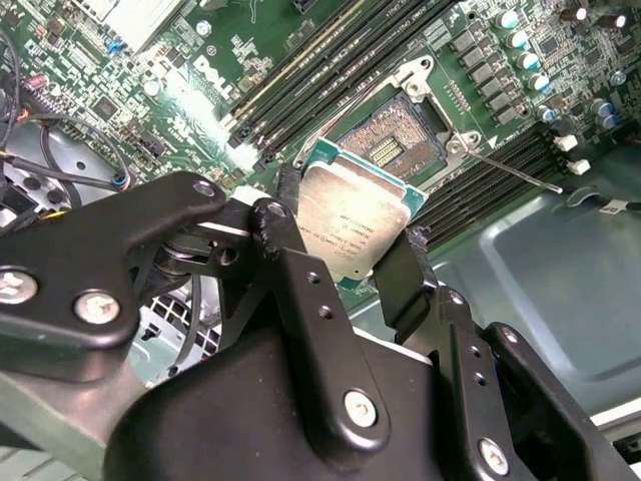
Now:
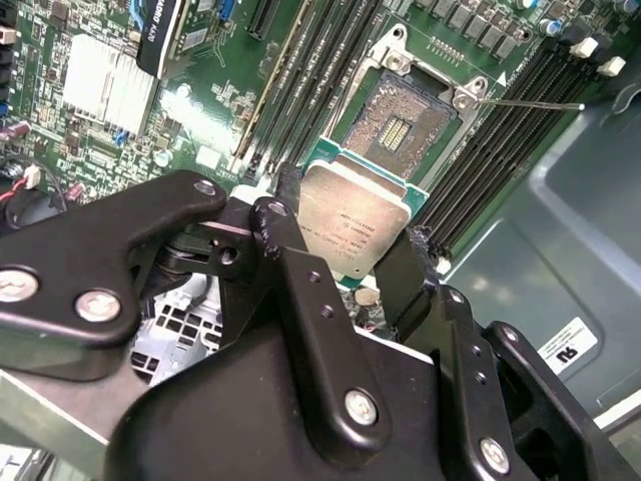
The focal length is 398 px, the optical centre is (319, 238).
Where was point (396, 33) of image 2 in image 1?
[423, 63]
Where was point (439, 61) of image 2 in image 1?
[449, 104]
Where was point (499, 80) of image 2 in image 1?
[489, 141]
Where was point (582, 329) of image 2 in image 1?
hidden
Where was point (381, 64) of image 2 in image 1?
[400, 85]
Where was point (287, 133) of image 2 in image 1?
[289, 113]
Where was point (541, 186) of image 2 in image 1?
[489, 245]
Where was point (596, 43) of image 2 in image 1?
[576, 142]
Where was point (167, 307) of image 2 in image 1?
hidden
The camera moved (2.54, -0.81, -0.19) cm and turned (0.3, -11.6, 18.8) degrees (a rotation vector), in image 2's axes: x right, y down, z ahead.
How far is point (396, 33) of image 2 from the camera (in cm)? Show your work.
In image 1: (423, 63)
Lens distortion: small
With the camera's turn undone = (423, 63) rotated by (-0.3, 11.6, -18.8) degrees = (445, 16)
Disparity in x = 445 − 396 = 49 px
Pixels from centre = 445 − 319 = 126 px
Depth = (focal length × move right − pixels from centre × move ahead) / disparity = (398 × 2.54 − 126 × (-0.19)) / 49 = (1010.92 − (-23.94)) / 49 = 1034.86 / 49 = 21.1 cm
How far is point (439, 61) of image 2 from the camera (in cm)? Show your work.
In image 1: (449, 104)
Lens distortion: small
With the camera's turn undone = (449, 104) rotated by (-0.3, 11.6, -18.8) degrees = (488, 45)
Disparity in x = 488 − 439 = 49 px
Pixels from centre = 488 − 319 = 169 px
Depth = (focal length × move right − pixels from centre × move ahead) / disparity = (398 × 2.54 − 169 × (-0.19)) / 49 = (1010.92 − (-32.11)) / 49 = 1043.03 / 49 = 21.3 cm
